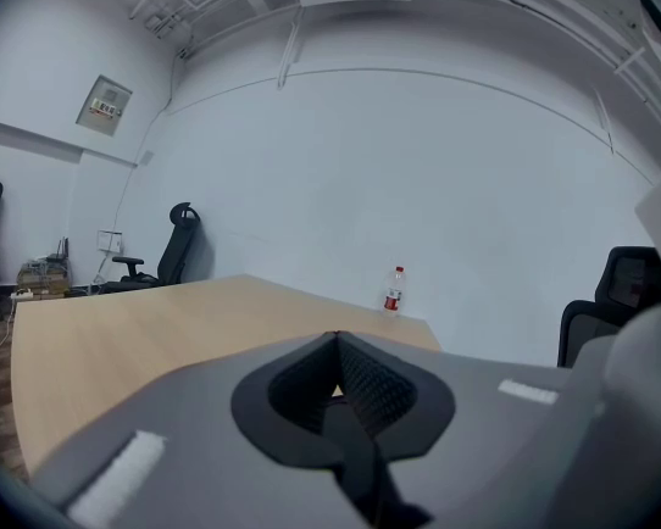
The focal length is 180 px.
Q1. Quick one: the point at [221, 268] nearer the lens than the point at [383, 170]?
A1. no

Q2. At what distance from the camera does the bottle located at [392, 291] appear, in millimeters?
A2. 799

Q3. What's the depth of the point at [210, 213] in this frame, in millimeters?
A3. 1132

Q4. Estimate the camera's range to the point at [495, 183]. [millimeters]
A4. 680

Q5. What's the distance from my viewpoint to the point at [464, 323], in millimeters?
A5. 781

